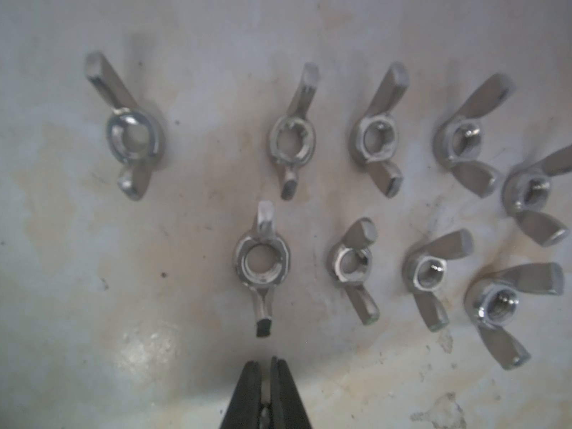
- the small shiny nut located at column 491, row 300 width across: 21 mm
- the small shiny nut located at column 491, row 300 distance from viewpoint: 99 mm
